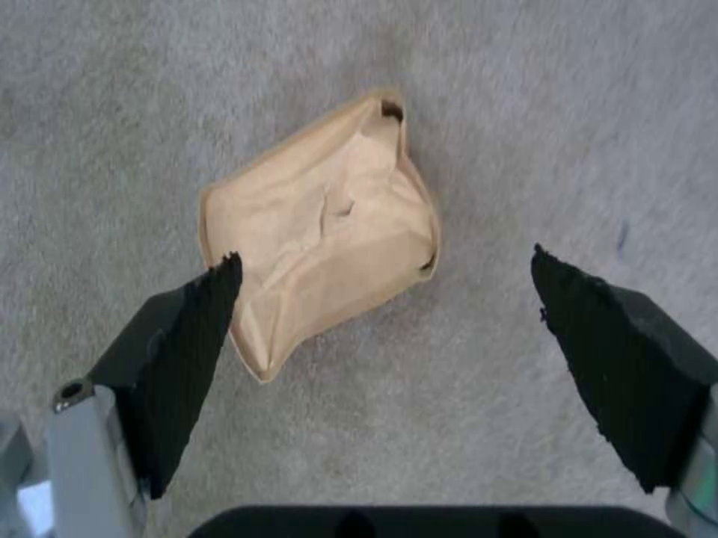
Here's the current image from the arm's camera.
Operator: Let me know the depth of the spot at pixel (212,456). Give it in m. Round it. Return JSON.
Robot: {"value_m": 0.27}
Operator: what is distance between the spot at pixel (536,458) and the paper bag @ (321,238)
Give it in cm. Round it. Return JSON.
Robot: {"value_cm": 19}
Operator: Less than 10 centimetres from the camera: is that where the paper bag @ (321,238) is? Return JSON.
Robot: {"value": false}
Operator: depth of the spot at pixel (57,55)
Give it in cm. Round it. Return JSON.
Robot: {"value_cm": 31}
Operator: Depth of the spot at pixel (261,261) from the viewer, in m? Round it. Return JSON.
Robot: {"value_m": 0.20}
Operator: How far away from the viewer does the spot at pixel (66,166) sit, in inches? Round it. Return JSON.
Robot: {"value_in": 12}
